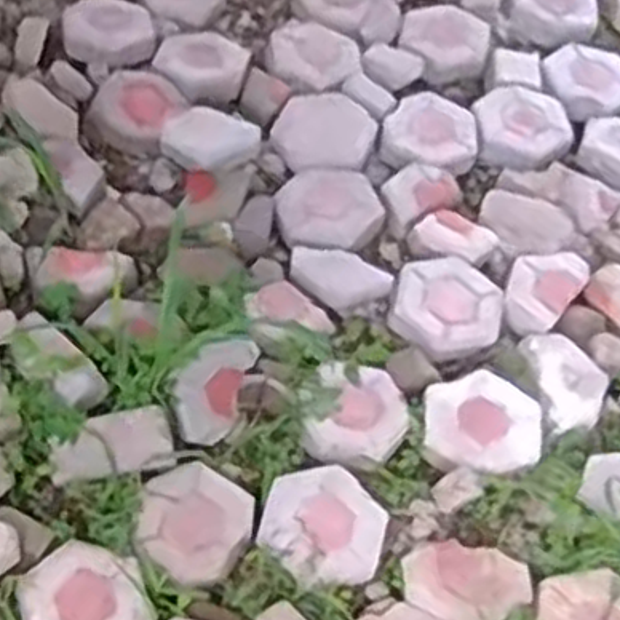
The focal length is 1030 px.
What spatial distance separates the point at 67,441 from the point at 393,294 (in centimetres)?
70.2

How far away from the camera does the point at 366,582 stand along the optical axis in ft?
5.441

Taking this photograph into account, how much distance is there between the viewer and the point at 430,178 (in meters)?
2.231

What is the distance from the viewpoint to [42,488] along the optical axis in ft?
5.423

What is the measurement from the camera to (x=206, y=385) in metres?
1.792

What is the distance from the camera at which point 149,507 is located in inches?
65.48

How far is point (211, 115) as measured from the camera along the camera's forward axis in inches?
89.02

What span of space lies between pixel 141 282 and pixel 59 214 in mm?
210

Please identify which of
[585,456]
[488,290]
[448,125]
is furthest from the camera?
[448,125]

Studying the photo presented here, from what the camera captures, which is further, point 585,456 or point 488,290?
point 488,290

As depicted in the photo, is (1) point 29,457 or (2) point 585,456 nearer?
(1) point 29,457

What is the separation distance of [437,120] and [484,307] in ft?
1.674

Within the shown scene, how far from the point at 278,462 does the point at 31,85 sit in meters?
1.016

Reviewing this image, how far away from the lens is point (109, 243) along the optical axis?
196.2 centimetres

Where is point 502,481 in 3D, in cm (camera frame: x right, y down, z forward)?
(31.9, 29.1, 178.2)

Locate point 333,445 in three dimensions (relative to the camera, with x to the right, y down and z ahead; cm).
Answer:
(3.9, 23.2, 178.3)

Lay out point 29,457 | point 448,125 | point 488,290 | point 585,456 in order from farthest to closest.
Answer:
1. point 448,125
2. point 488,290
3. point 585,456
4. point 29,457

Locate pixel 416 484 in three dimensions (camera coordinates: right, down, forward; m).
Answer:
(0.180, 0.301, 1.793)

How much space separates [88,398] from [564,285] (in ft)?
3.068

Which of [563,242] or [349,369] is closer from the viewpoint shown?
[349,369]

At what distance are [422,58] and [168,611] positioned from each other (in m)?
1.437

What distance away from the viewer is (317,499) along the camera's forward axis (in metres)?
1.703

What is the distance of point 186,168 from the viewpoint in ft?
7.128
